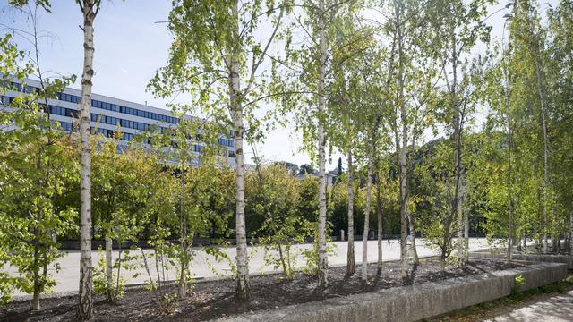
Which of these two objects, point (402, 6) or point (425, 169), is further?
point (425, 169)

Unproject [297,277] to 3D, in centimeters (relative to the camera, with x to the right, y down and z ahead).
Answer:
(32, 333, 1230)

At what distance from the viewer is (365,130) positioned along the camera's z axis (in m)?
11.1

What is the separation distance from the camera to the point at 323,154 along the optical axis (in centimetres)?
998

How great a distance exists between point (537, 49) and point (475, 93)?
29.7 ft

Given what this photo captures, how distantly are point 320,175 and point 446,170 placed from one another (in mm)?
6194

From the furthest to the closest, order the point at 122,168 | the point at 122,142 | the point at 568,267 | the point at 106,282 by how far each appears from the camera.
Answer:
the point at 122,142 > the point at 568,267 > the point at 122,168 > the point at 106,282

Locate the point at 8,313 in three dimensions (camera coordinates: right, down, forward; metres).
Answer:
(-4.71, 2.59, 7.32)

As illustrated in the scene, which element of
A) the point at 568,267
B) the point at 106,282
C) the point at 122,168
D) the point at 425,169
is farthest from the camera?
the point at 568,267

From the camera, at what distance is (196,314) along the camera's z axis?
7.15 metres

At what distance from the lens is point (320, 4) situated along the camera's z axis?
10.3 m

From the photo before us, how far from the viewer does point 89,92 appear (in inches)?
268

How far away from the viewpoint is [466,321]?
881 centimetres

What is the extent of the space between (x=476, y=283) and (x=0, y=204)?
961 centimetres

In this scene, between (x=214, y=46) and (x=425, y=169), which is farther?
(x=425, y=169)

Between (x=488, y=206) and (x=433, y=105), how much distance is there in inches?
431

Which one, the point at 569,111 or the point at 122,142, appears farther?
the point at 122,142

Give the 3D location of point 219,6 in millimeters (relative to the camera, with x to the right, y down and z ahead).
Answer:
(-1215, -2814, 7867)

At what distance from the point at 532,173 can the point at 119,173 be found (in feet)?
61.2

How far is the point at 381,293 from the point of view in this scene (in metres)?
8.02

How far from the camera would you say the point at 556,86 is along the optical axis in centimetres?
2009

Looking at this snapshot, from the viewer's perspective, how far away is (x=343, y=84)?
1121 centimetres

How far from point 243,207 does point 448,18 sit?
754 cm
